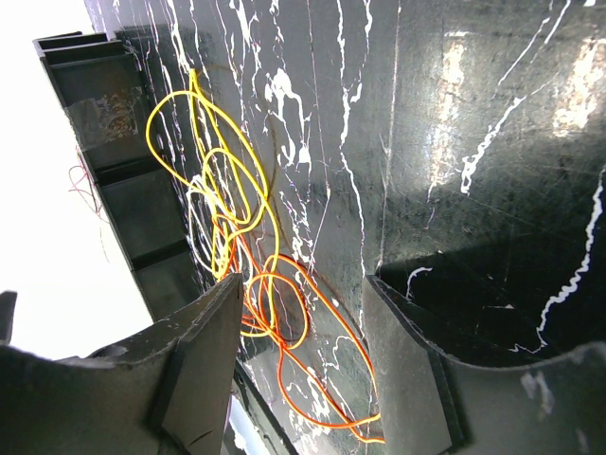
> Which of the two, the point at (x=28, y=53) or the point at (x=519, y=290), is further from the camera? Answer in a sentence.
Depth comparison of the point at (x=28, y=53) and the point at (x=519, y=290): the farther is the point at (x=28, y=53).
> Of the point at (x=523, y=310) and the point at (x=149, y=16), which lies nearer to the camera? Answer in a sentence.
Of the two, the point at (x=523, y=310) and the point at (x=149, y=16), the one nearest the camera is the point at (x=523, y=310).
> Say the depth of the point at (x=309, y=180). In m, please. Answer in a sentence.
In this image, the depth of the point at (x=309, y=180) is roughly 0.162 m.
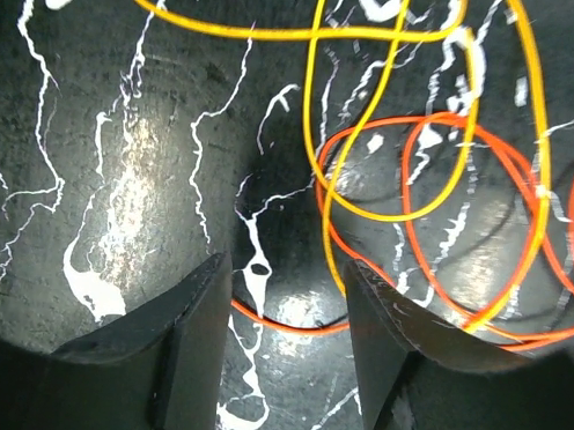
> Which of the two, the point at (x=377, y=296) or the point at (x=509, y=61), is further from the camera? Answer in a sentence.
Depth comparison of the point at (x=377, y=296) and the point at (x=509, y=61): the farther is the point at (x=509, y=61).
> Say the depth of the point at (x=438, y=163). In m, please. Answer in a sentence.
In this image, the depth of the point at (x=438, y=163) is roughly 0.172 m.
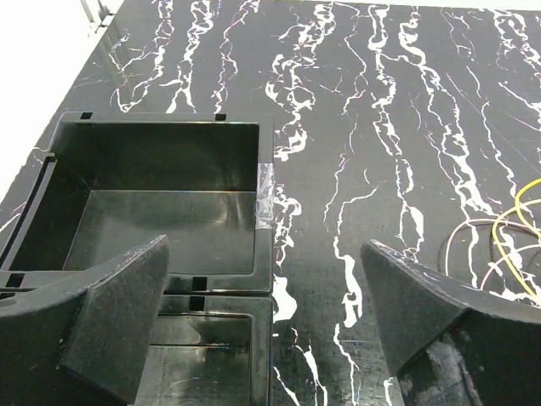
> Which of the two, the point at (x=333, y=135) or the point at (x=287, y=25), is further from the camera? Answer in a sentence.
Depth comparison of the point at (x=333, y=135) and the point at (x=287, y=25): the farther is the point at (x=287, y=25).
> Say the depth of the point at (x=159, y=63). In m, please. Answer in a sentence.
In this image, the depth of the point at (x=159, y=63) is roughly 0.376 m.
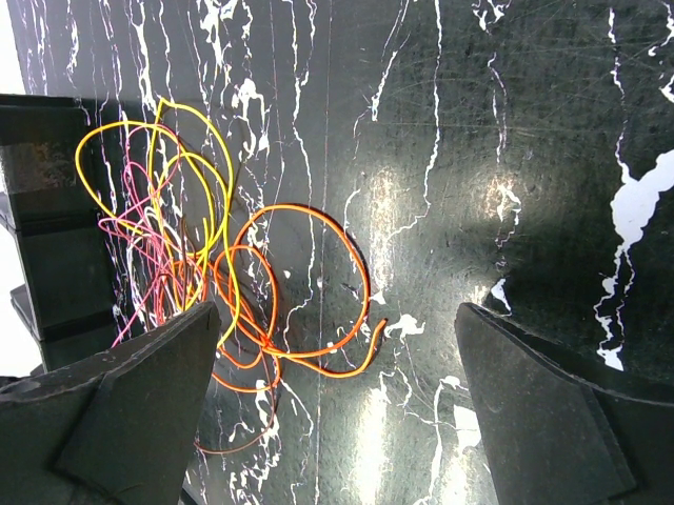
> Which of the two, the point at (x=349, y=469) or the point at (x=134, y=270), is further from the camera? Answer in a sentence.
Depth comparison of the point at (x=349, y=469) and the point at (x=134, y=270): the farther is the point at (x=134, y=270).
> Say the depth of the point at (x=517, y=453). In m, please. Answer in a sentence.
In this image, the depth of the point at (x=517, y=453) is roughly 0.098 m.
